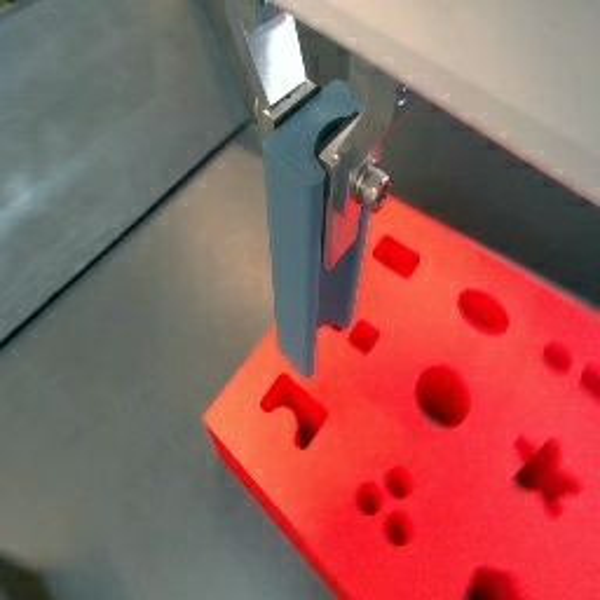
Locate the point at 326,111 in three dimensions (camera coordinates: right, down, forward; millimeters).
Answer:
(12, -51, 131)

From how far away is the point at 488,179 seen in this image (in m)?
0.351

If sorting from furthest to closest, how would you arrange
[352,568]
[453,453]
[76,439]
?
[76,439], [453,453], [352,568]

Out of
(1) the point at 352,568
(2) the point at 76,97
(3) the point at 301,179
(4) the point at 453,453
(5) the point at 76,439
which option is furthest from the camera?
(2) the point at 76,97

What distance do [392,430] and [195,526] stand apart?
0.496 feet

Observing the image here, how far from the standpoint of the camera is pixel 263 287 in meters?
0.369

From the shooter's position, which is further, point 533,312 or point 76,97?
point 76,97

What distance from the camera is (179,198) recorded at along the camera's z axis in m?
0.445

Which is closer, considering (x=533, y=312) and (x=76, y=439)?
(x=533, y=312)

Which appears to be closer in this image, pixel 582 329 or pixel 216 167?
pixel 582 329

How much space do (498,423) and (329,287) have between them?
0.477 ft

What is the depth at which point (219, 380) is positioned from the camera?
0.321 meters

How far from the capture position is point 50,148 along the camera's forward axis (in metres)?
0.386

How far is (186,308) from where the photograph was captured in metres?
0.363

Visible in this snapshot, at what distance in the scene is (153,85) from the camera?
1.466ft

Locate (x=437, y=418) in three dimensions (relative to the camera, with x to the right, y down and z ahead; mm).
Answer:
(110, 68, 279)

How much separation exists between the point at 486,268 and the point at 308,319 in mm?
203

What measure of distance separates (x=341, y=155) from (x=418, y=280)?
20.0cm

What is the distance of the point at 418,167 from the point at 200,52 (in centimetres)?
30.6

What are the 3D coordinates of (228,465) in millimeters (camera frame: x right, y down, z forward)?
(-50, 95, 279)

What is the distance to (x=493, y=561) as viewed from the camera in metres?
0.198

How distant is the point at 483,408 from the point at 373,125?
19.1cm

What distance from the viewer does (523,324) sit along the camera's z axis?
0.879 ft
